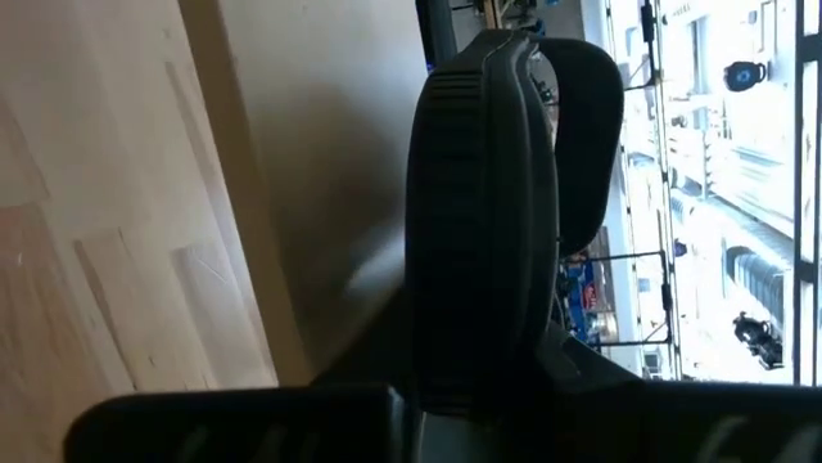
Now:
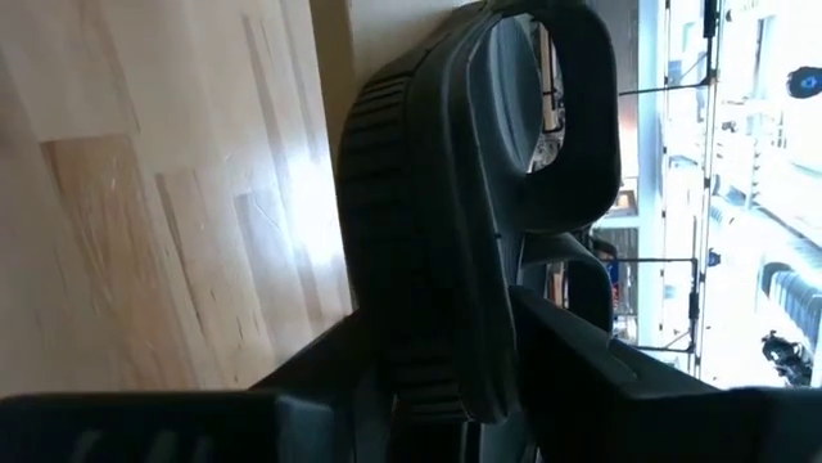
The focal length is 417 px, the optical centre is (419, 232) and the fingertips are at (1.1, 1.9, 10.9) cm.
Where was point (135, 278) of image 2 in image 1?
[54, 357]
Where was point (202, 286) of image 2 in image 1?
[137, 353]
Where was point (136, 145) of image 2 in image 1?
[47, 214]
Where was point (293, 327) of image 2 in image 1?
[249, 380]
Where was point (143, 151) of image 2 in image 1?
[55, 219]
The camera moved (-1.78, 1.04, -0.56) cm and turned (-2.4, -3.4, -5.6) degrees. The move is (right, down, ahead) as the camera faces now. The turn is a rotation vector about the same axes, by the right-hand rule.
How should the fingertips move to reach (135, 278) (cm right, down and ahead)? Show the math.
In image 1: (54, 357)
Lens distortion: small
With the camera's turn undone = (54, 357) rotated by (2.4, 3.4, 5.6) degrees = (90, 300)
Parallax in x = 90 − 135 = -45 px
Pixels from centre = 90 − 419 = -329 px
Depth = (focal length × move right − pixels from centre × move ahead) ÷ parallax = (417 × (-1.78) − (-329) × (-0.56)) ÷ (-45) = (-742.26 − 184.24) ÷ (-45) = -926.5 ÷ (-45) = 20.6 cm
Right of the camera ≈ -14.2 cm
Down from the camera ≈ 2.3 cm
Offset = (right, down, depth) − fingertips = (-14.2, 2.3, 20.6) − (1.1, 1.9, 10.9) = (-15.3, 0.4, 9.7) cm
Between the fingers? no
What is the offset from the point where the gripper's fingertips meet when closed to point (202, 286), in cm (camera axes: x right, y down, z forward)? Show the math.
In image 1: (137, 353)
Lens distortion: small
With the camera's turn undone = (137, 353) rotated by (2.4, 3.4, 5.6) degrees = (165, 305)
Parallax in x = 165 − 202 = -37 px
Pixels from centre = 165 − 419 = -254 px
Depth = (focal length × move right − pixels from centre × move ahead) ÷ parallax = (417 × (-1.78) − (-254) × (-0.56)) ÷ (-37) = (-742.26 − 142.24) ÷ (-37) = -884.5 ÷ (-37) = 23.9 cm
Right of the camera ≈ -12.6 cm
Down from the camera ≈ 3.1 cm
Offset = (right, down, depth) − fingertips = (-12.6, 3.1, 23.9) − (1.1, 1.9, 10.9) = (-13.7, 1.2, 13.0) cm
Between the fingers? no
